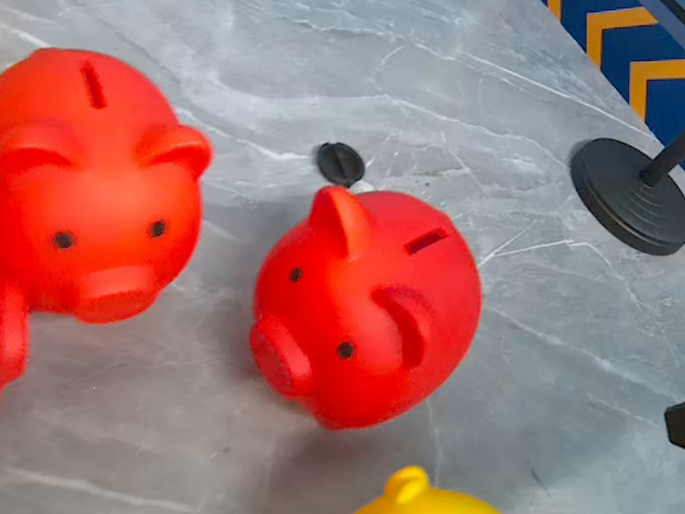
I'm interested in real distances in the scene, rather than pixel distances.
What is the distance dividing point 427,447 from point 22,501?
201mm

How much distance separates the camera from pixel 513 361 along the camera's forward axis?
0.405 meters

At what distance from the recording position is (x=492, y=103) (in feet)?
1.858

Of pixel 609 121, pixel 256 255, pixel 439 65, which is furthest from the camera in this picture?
pixel 609 121

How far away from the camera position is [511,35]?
651mm

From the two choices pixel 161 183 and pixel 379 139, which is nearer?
pixel 161 183

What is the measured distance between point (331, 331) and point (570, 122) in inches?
16.90

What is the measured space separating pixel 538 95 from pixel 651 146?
135mm

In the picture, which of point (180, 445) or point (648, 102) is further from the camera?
point (648, 102)

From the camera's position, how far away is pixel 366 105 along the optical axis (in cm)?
49.4

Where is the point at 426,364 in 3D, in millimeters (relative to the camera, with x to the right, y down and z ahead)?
(36, 44, 273)

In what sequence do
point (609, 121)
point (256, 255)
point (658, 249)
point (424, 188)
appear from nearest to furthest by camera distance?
point (256, 255)
point (424, 188)
point (658, 249)
point (609, 121)

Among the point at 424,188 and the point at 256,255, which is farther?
the point at 424,188

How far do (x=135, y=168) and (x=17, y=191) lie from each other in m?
0.045

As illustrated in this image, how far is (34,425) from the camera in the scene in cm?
27.7

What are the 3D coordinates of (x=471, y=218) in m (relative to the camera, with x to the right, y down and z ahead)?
(0.097, -0.028, 0.467)

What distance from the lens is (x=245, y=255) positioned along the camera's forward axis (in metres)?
0.370

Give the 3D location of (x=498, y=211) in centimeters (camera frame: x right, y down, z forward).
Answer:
(12.1, -3.4, 48.4)

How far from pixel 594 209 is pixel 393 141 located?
0.609 ft

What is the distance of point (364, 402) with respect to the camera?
0.274m

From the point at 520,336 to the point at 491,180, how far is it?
0.137m

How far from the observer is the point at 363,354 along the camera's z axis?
0.264 metres

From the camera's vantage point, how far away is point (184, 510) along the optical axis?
11.10 inches
